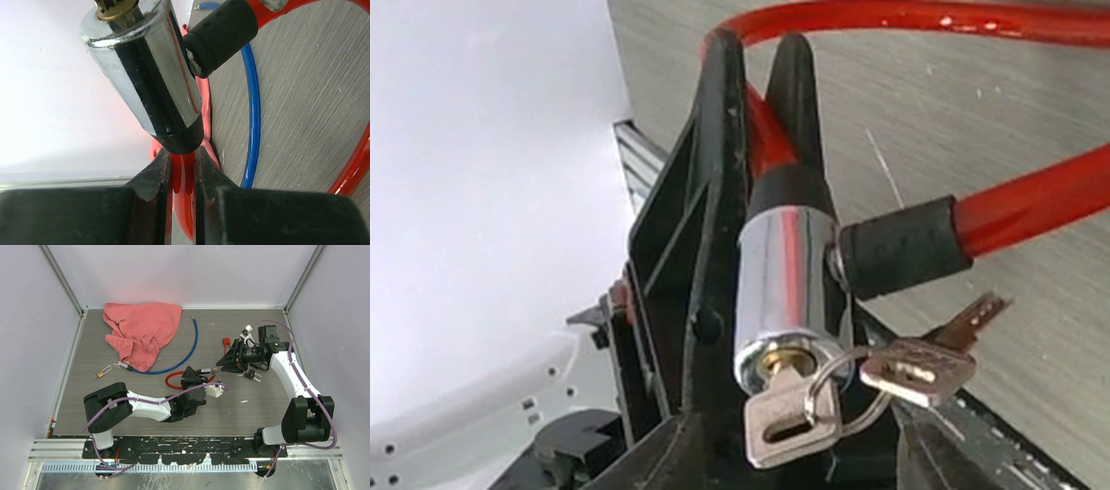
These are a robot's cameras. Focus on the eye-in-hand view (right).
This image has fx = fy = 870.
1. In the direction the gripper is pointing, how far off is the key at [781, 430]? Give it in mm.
9
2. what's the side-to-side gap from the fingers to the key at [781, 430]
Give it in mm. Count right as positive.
-4
